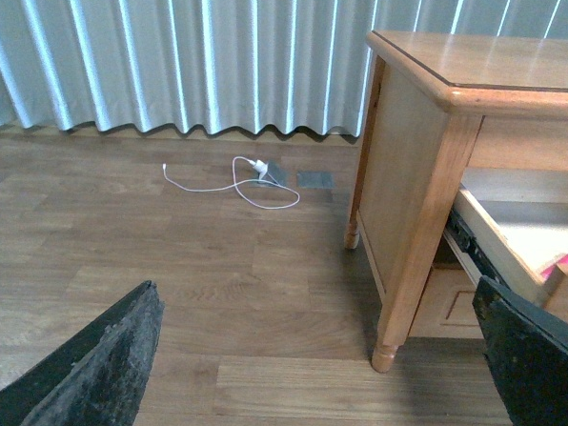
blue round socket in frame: No
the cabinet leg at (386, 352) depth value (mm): 651
